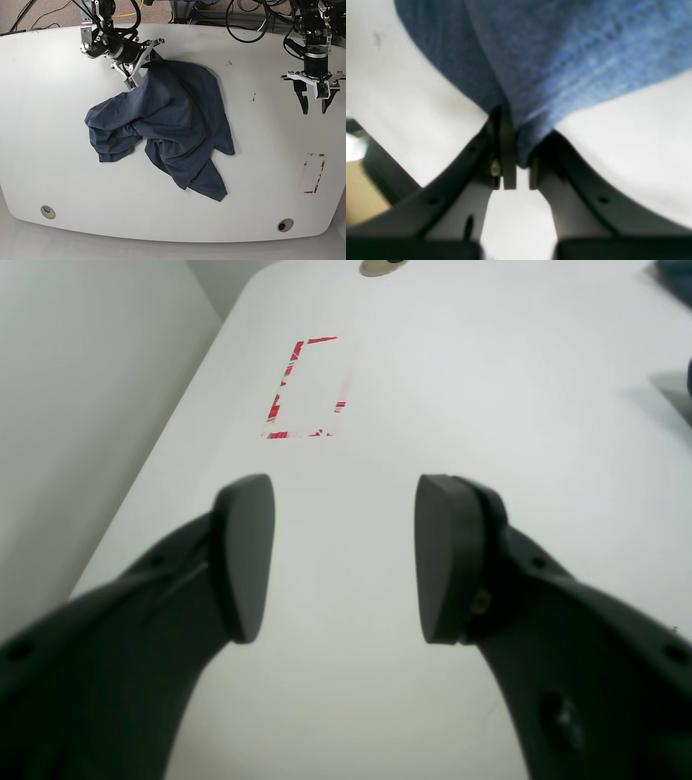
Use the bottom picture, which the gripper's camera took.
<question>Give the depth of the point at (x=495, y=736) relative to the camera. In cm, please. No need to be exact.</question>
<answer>20 cm</answer>
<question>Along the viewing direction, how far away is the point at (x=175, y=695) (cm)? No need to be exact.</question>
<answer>8 cm</answer>
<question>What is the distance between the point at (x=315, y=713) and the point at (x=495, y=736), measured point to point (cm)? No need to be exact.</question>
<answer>10 cm</answer>
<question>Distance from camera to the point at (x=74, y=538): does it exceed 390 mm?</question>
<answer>Yep</answer>
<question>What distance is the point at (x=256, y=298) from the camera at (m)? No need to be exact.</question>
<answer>0.62 m</answer>
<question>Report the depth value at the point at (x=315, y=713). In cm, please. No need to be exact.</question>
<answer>24 cm</answer>
